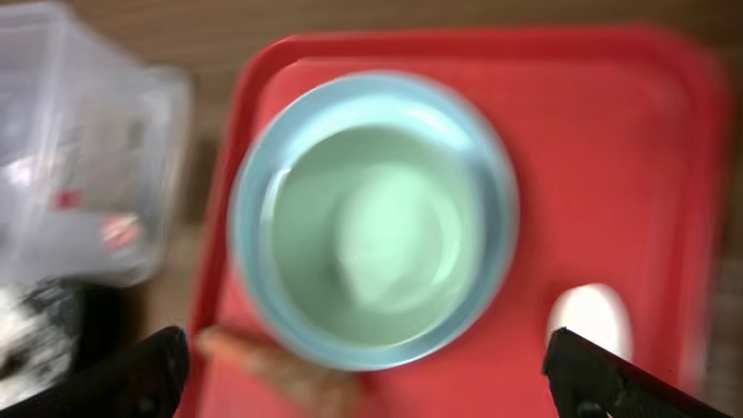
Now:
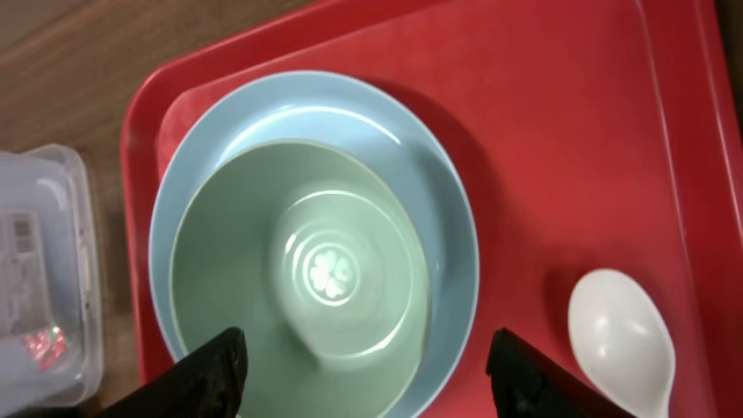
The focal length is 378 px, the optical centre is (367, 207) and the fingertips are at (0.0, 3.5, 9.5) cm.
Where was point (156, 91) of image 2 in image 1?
[280, 53]
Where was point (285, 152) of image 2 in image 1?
[389, 136]
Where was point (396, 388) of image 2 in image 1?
[410, 333]
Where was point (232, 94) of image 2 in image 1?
[352, 78]
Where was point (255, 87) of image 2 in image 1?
[372, 78]
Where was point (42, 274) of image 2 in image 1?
[143, 170]
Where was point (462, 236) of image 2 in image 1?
[496, 234]
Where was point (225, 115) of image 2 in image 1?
[340, 91]
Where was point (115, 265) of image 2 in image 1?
[195, 181]
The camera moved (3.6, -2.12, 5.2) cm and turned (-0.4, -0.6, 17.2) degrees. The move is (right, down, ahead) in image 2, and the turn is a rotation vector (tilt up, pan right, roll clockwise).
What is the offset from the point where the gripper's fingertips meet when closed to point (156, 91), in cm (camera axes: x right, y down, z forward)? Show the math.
In image 1: (280, 53)
Lens distortion: small
Corrected for the turn = (280, 53) rotated by (0.4, 0.6, -17.2) degrees = (242, 82)
Shift in x = 242 - 156 = 86 px
Pixels from centre = 242 - 367 = -125 px
Depth = (focal length * move right - pixels from centre * move ahead) / shift = (378 * 3.6 - (-125) * 5.2) / 86 = (1360.8 - (-650)) / 86 = 2010.8 / 86 = 23.4 cm
Right of the camera ~ -13.2 cm
Down from the camera ~ -7.3 cm
From the fingertips = (right, down, depth) - fingertips = (-13.2, -7.3, 23.4) - (0.0, 3.5, 9.5) = (-13.2, -10.8, 13.9) cm
Would the fingertips close on that exact spot? no
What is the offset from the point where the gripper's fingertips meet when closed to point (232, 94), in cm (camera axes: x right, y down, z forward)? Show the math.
In image 1: (352, 78)
Lens distortion: small
Corrected for the turn = (352, 78) rotated by (0.4, 0.6, -17.2) degrees = (318, 85)
Shift in x = 318 - 232 = 86 px
Pixels from centre = 318 - 367 = -49 px
Depth = (focal length * move right - pixels from centre * move ahead) / shift = (378 * 3.6 - (-49) * 5.2) / 86 = (1360.8 - (-254.8)) / 86 = 1615.6 / 86 = 18.8 cm
Right of the camera = (x - centre x) * depth / focal length = (232 - 367) * 18.8 / 378 = -6.7 cm
Down from the camera = (y - centre y) * depth / focal length = (94 - 207) * 18.8 / 378 = -5.6 cm
From the fingertips = (right, down, depth) - fingertips = (-6.7, -5.6, 18.8) - (0.0, 3.5, 9.5) = (-6.7, -9.1, 9.3) cm
Would the fingertips close on that exact spot? no
